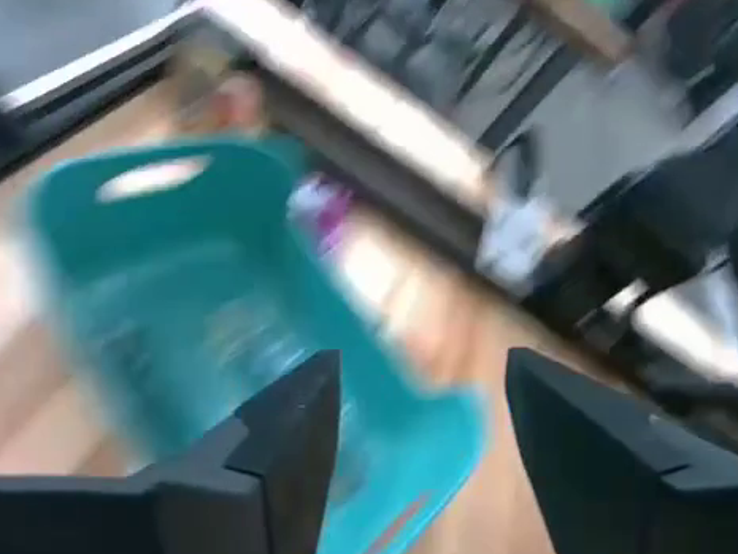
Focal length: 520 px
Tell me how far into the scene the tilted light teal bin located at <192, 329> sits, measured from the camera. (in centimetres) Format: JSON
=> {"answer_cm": 28.2}
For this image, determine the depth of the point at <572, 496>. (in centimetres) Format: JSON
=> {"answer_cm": 7.7}
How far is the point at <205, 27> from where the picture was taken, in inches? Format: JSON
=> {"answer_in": 16.4}
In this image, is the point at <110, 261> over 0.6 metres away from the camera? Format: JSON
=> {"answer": false}
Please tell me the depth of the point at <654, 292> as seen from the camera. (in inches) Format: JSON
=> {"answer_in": 14.8}
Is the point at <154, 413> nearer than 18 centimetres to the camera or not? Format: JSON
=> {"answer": false}
